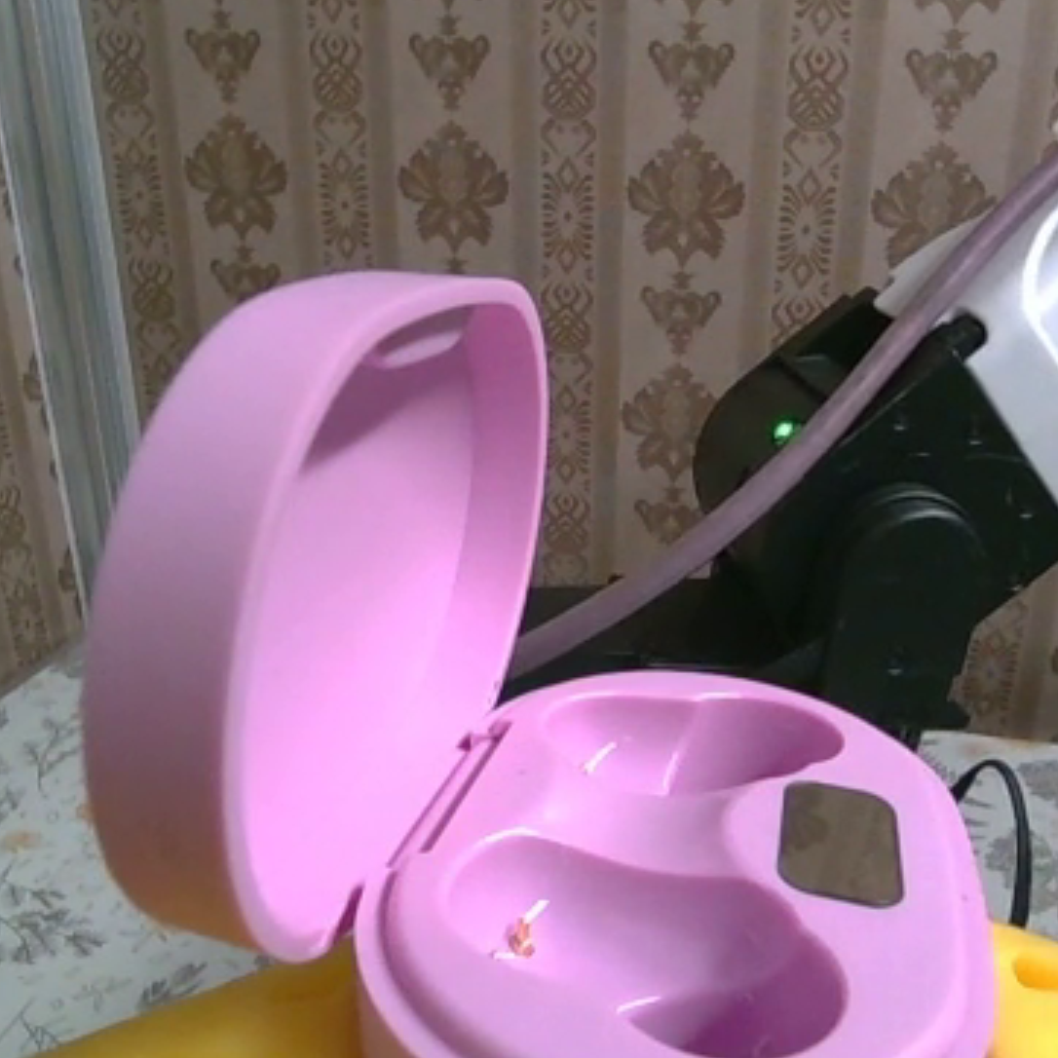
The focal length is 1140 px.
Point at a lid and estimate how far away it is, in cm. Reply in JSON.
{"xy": [314, 574], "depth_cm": 8.0}
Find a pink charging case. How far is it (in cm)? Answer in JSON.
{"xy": [664, 913], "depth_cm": 7.5}
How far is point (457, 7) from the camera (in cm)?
64.3
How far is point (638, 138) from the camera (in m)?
0.652
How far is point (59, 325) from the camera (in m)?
0.734
